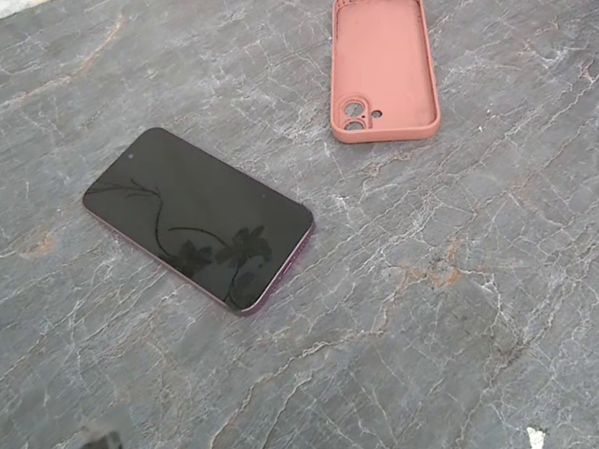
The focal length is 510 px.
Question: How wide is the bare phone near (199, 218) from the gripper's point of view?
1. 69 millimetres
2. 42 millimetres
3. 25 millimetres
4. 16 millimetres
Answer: 1

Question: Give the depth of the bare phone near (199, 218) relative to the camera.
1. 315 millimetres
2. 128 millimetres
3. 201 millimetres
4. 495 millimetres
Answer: 1

